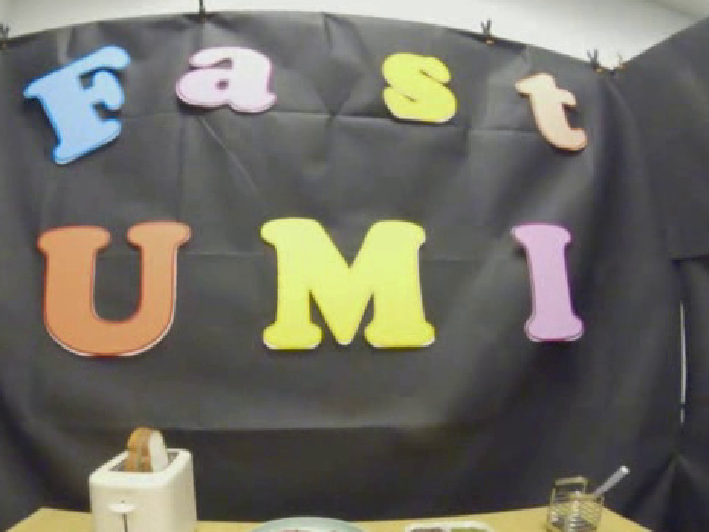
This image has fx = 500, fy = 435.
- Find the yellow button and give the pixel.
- not in frame
- The toaster is how far from the camera (mm)?
- approximately 535 millimetres
